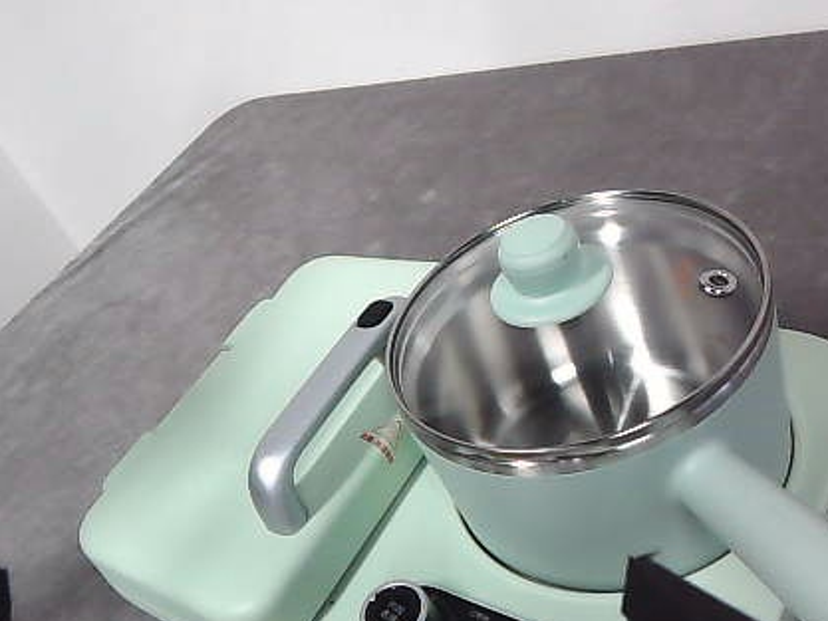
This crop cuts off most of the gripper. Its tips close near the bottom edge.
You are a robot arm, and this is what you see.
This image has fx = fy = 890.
Question: The lid at pixel 578,328: how far in front of the fingers, along the direction the hand points? A rough figure will do.
Answer: About 24 cm.

Question: how far is the steamer at pixel 598,510 off the gripper centerline, left or right? A rough figure will do.
Answer: 11 cm right.

Question: Left or right of the gripper: the lid at pixel 578,328?
Answer: Right.

Question: Along the tool's pointing axis, how far past the tip is the steamer at pixel 598,510? A rough figure will do.
Answer: About 19 cm.

